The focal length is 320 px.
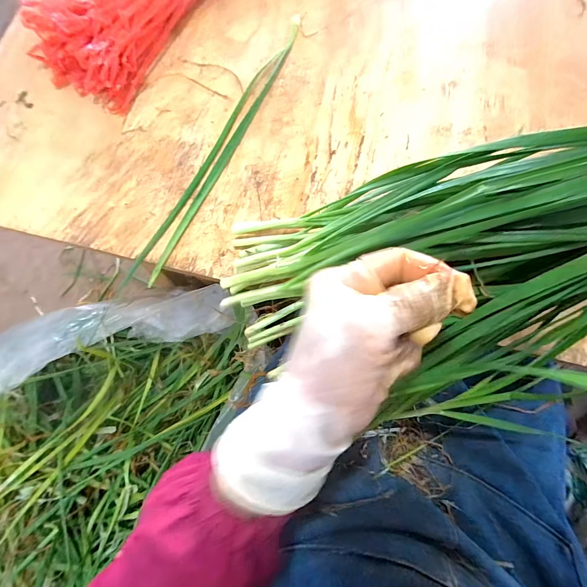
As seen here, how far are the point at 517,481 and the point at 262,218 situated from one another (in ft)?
1.19

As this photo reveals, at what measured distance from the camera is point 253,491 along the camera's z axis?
156 millimetres

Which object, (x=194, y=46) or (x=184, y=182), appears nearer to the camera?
(x=184, y=182)

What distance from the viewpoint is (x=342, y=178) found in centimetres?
31.3

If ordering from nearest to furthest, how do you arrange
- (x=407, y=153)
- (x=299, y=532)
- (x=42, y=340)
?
(x=299, y=532), (x=407, y=153), (x=42, y=340)

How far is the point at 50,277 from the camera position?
0.84 metres

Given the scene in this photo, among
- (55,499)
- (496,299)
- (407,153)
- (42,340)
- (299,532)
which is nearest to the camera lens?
(496,299)

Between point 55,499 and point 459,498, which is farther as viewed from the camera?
point 55,499

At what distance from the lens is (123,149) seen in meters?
0.32

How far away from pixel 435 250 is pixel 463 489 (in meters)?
0.28

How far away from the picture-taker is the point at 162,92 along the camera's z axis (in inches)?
13.22

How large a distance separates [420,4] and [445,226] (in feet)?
1.11

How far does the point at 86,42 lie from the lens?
30.5cm

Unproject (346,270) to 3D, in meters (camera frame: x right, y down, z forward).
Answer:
(0.028, -0.012, 0.167)

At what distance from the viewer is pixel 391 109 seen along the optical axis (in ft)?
1.09

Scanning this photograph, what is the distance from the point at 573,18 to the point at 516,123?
0.520 feet

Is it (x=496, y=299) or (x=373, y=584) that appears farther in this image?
(x=373, y=584)

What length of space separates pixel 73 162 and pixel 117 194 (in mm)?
57

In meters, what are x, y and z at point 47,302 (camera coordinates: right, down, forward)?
(-0.642, 0.025, 0.835)

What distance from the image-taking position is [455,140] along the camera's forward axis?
0.32m

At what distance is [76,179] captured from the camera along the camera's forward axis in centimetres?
31.2

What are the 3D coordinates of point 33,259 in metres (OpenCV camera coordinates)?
(-0.655, -0.083, 0.811)

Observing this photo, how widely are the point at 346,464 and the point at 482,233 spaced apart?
25.6 centimetres
